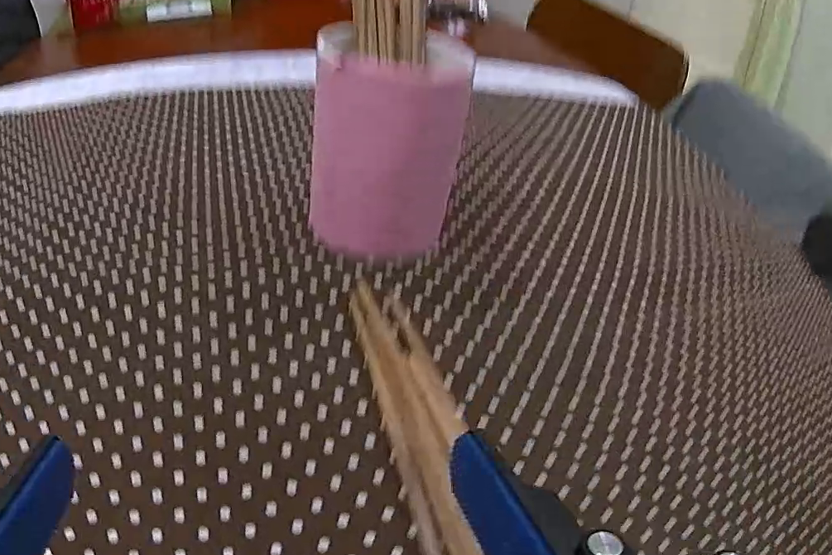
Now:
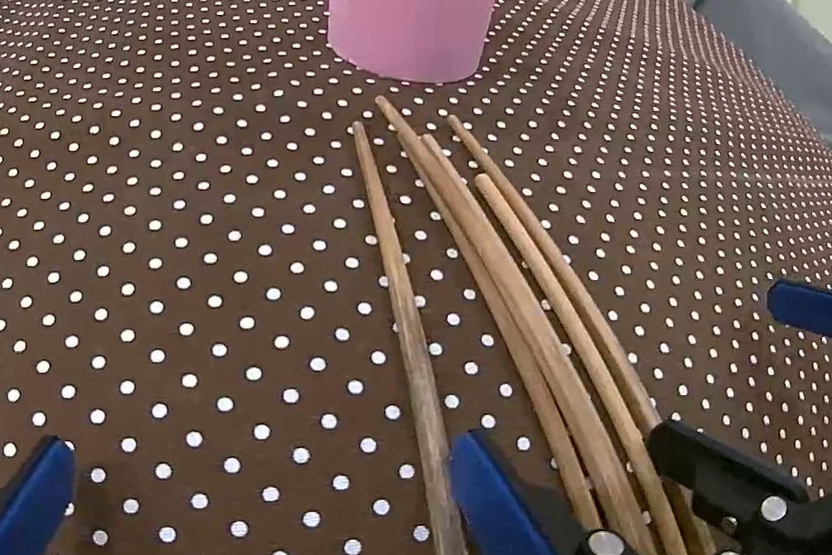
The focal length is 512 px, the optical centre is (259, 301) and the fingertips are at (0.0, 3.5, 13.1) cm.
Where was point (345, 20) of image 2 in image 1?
[324, 210]
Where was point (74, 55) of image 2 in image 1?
[94, 210]
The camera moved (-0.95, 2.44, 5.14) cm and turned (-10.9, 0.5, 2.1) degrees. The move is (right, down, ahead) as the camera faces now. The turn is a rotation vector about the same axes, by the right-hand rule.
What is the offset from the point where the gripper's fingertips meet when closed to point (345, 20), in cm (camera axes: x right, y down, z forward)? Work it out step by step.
In image 1: (324, 210)
Lens distortion: too large to triangulate
Estimated depth ~ 20.7 cm
Right of the camera ~ 3.9 cm
Down from the camera ~ -12.9 cm
Offset = (right, down, depth) - fingertips = (3.9, -12.9, 20.7) - (0.0, 3.5, 13.1) = (3.9, -16.4, 7.6) cm
Between the fingers? no
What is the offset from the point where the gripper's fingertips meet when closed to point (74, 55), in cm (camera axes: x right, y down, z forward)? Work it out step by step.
In image 1: (94, 210)
Lens distortion: too large to triangulate
Estimated depth ~ 23.8 cm
Right of the camera ~ -9.9 cm
Down from the camera ~ -13.1 cm
Offset = (right, down, depth) - fingertips = (-9.9, -13.1, 23.8) - (0.0, 3.5, 13.1) = (-9.9, -16.6, 10.7) cm
Between the fingers? no
